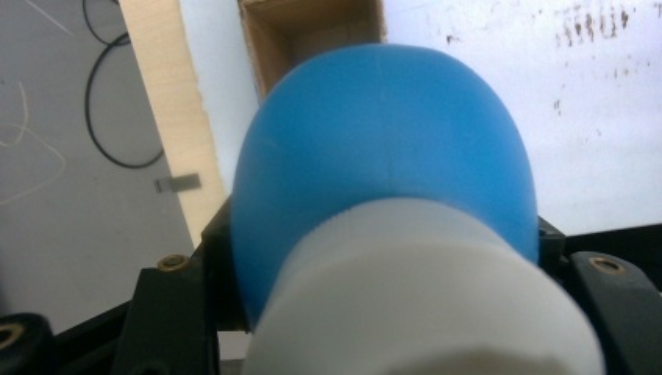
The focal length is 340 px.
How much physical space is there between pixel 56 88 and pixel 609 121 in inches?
57.83

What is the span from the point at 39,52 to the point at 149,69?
1021 millimetres

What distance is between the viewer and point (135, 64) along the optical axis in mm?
1083

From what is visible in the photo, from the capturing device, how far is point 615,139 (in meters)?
0.385

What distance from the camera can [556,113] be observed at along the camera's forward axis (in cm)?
38.4

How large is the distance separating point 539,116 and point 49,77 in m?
1.421

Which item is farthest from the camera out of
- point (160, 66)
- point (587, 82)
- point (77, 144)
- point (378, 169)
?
point (77, 144)

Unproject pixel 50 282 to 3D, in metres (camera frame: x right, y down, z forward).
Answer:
(-1.103, 0.370, 1.321)

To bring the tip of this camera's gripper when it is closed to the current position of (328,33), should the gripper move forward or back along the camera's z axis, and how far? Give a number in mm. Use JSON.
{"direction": "forward", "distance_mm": 273}

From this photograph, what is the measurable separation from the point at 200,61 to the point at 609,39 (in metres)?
0.465

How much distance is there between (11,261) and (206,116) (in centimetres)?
144.3

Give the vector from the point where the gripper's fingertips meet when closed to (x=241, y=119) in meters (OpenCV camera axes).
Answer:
(-0.124, -0.094, 0.315)

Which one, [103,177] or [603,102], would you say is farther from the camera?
[103,177]

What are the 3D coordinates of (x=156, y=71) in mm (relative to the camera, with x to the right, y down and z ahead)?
(-228, -153, 440)

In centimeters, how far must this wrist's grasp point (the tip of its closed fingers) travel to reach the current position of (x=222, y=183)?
38.3

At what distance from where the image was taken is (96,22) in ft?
3.490

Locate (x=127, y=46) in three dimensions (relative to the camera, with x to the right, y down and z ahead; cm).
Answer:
(-65.1, -45.2, 107.2)

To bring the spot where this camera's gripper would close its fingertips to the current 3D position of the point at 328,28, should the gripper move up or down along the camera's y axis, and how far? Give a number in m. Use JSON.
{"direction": "up", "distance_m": 0.186}

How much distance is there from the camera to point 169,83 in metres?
0.442

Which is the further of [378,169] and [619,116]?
[619,116]

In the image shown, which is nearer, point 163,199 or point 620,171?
point 620,171

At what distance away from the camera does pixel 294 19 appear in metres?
0.309

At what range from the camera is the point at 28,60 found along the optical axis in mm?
1114

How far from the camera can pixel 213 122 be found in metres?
0.435

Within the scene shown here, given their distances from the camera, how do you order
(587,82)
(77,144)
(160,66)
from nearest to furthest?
(587,82) < (160,66) < (77,144)

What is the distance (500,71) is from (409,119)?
0.361 m

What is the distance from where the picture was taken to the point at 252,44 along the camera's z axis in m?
0.247
